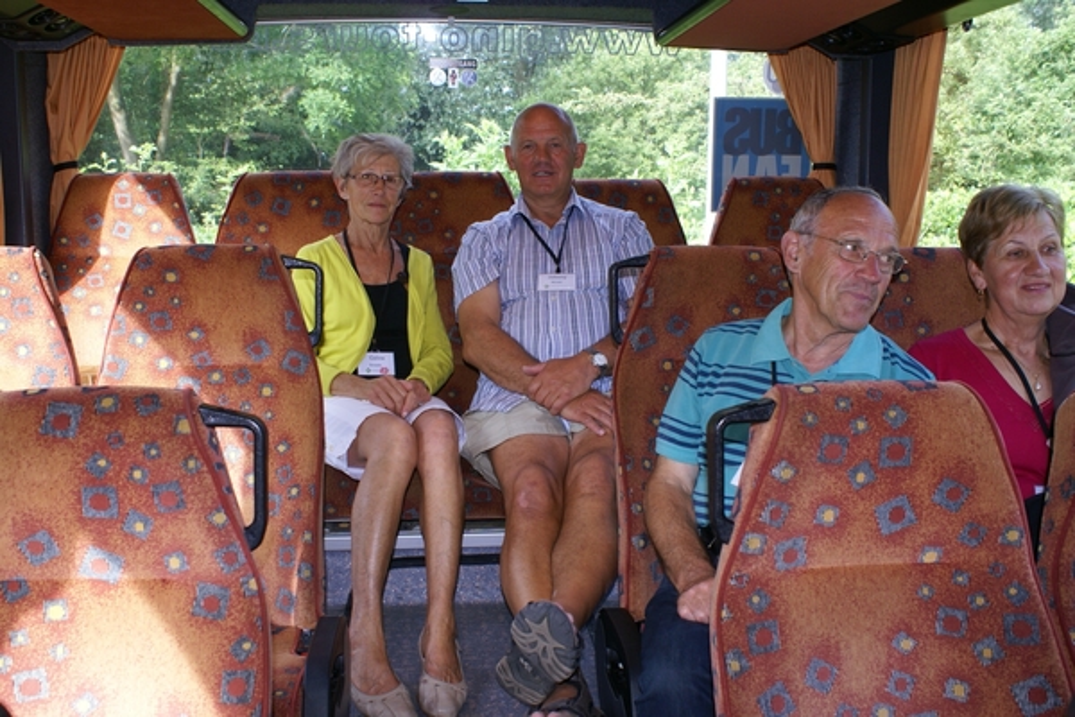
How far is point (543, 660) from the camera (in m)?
1.391
